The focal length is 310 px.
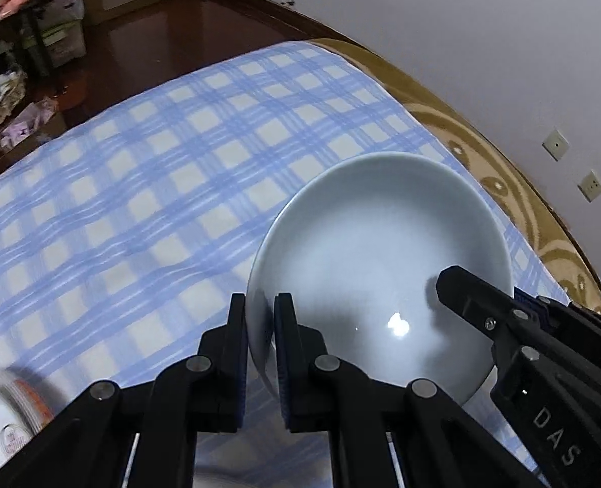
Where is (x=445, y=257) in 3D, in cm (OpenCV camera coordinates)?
(7.3, 0.7, 14.6)

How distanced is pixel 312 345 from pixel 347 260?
63mm

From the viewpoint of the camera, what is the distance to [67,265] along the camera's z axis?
0.224m

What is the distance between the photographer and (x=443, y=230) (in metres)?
0.140

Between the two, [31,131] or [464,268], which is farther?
[31,131]

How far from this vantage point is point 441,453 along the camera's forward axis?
5.0cm

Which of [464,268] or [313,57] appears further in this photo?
[313,57]

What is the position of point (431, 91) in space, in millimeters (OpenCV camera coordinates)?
(540, -587, 1058)

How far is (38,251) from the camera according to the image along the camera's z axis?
0.729 ft

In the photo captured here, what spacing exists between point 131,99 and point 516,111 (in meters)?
1.146

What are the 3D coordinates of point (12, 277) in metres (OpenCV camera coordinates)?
(-0.272, 0.039, 0.204)

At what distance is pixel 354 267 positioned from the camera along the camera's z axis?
0.493 ft

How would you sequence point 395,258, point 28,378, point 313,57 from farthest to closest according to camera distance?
point 313,57
point 28,378
point 395,258

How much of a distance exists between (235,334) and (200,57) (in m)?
1.378

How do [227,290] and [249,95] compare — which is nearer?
[227,290]

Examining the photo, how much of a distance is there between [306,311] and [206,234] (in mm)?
149

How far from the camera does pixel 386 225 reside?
14.7 cm

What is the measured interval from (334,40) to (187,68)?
0.854m

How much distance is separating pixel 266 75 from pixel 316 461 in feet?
1.372

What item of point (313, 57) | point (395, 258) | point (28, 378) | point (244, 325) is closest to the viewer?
point (244, 325)

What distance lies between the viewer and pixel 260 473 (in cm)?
18.7

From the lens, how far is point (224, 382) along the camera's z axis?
75 millimetres

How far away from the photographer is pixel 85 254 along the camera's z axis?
0.233 meters
